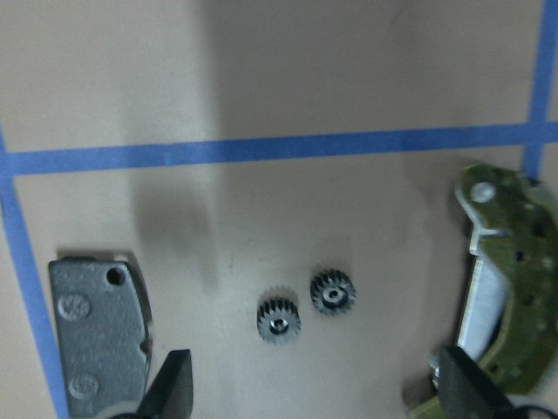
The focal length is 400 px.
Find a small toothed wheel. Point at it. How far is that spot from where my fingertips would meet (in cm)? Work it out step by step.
Where the fingertips would meet: at (312, 356), depth ≈ 16.0 cm
Small toothed wheel: at (332, 290), depth ≈ 20.0 cm
Ahead = object depth - fingertip depth = 20.0 - 16.0 = 4.0 cm
Right of the fingertips ≈ 1.3 cm
Down from the fingertips ≈ -1.8 cm
Total distance = √(ahead² + right² + down²) = √(4.0² + 1.3² + (-1.8)²) = 4.6 cm
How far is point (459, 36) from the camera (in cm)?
17.4
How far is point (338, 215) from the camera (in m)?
0.195
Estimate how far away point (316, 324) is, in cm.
21.4
